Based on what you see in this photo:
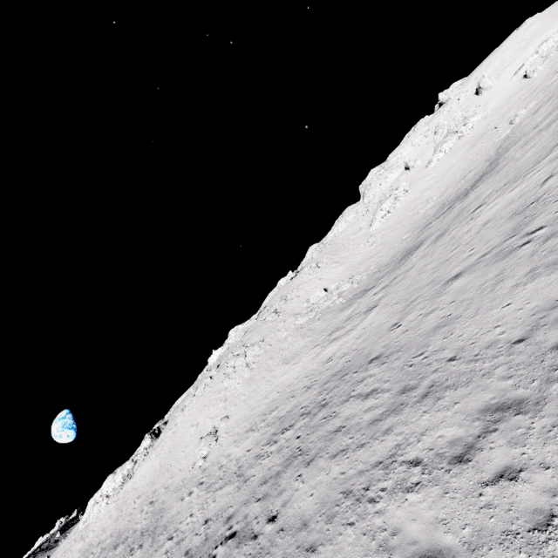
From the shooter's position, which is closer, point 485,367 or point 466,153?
point 485,367

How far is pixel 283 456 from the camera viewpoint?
48.4 ft

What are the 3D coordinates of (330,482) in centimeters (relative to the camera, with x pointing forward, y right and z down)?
(1009, 185, 737)

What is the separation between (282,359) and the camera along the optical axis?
30594 millimetres

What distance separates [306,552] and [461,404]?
6452mm

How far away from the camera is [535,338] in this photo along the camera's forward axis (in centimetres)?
853

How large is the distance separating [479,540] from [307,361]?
20.6 m

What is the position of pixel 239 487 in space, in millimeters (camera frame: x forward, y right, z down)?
(16219, -2306, 12139)

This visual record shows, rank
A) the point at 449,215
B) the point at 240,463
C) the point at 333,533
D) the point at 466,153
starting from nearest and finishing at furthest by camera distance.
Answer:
the point at 333,533 < the point at 240,463 < the point at 449,215 < the point at 466,153

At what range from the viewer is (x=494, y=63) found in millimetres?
55188

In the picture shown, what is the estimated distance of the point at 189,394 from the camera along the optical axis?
48469mm

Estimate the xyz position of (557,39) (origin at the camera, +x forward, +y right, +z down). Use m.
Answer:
(42.59, 42.53, -36.54)

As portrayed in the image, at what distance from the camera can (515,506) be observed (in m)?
5.51

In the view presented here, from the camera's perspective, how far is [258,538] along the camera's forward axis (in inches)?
423

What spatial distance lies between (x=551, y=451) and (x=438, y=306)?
9.51 metres

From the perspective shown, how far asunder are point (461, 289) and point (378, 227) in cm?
3545

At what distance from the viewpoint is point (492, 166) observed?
30750 millimetres

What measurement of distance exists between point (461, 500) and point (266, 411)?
1943cm

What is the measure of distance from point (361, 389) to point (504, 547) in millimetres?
8799

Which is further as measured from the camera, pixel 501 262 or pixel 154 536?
pixel 154 536

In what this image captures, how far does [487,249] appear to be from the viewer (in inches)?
613

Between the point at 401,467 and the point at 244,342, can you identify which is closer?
the point at 401,467

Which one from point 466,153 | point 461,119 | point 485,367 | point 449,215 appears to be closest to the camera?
point 485,367
